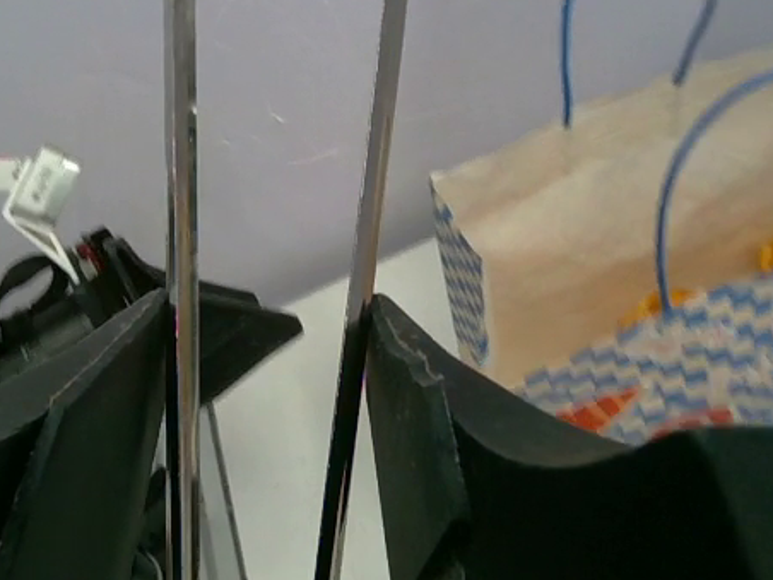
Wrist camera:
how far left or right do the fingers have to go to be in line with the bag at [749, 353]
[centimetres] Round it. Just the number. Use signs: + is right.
24

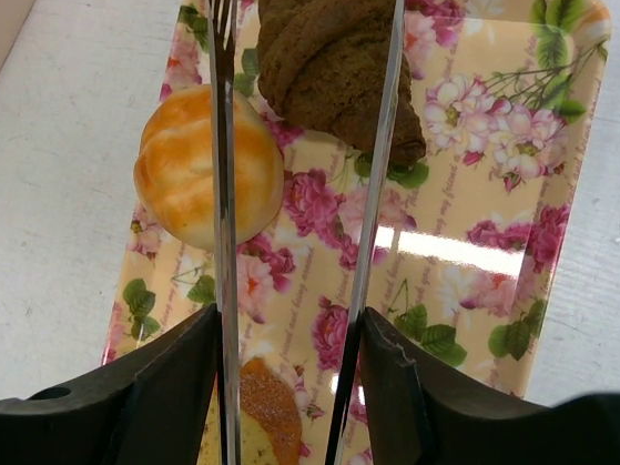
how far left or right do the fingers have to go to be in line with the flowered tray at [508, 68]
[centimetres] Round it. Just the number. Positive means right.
10

